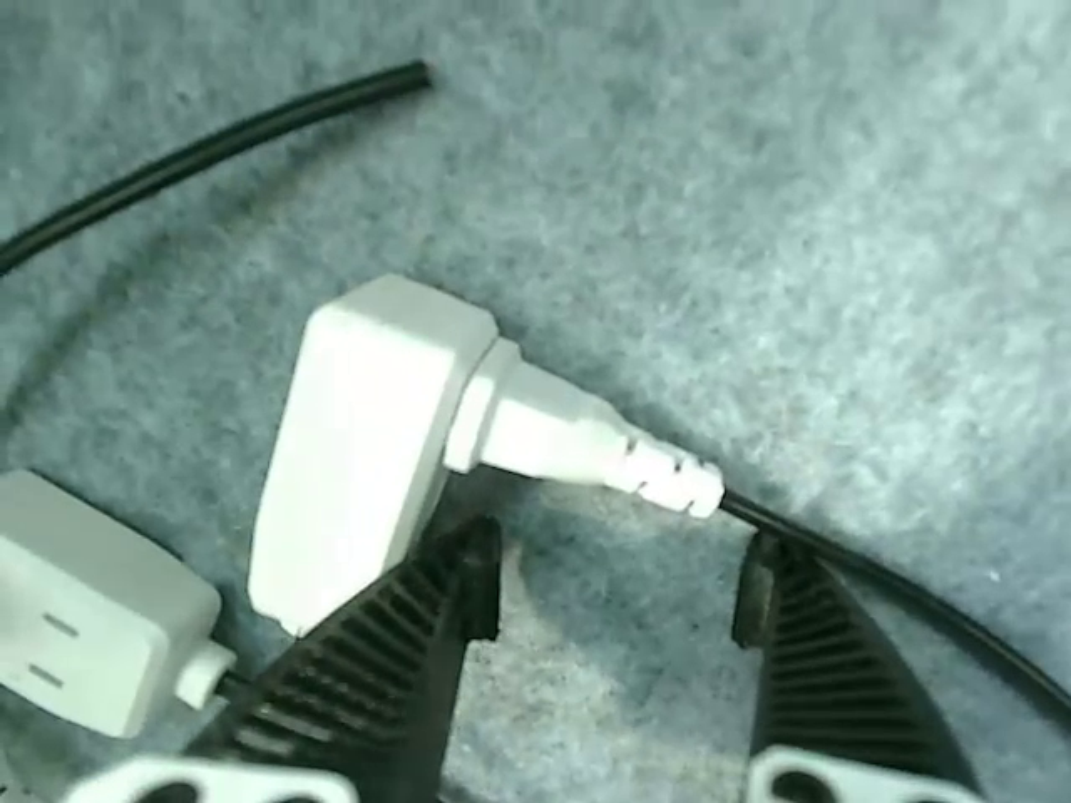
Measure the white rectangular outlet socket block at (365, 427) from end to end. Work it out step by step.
True size ~ 5.4 cm
Edges: (291, 633), (418, 284)
Size in the image = sqrt((418 - 291)**2 + (633 - 284)**2) = 371 px
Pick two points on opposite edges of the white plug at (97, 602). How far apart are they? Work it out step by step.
True size ~ 3.5 cm
Edges: (39, 704), (137, 534)
Size in the image = sqrt((137 - 39)**2 + (704 - 534)**2) = 196 px
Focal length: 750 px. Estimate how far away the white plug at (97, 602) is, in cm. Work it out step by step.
Distance = focal length * true size / size in the image = 750 * 3.5 / 196 = 13.4 cm
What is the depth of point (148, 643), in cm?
13.1
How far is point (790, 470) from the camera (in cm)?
11.7
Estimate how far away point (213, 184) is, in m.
0.124
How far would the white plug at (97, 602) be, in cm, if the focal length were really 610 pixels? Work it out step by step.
Distance = focal length * true size / size in the image = 610 * 3.5 / 196 = 10.9 cm
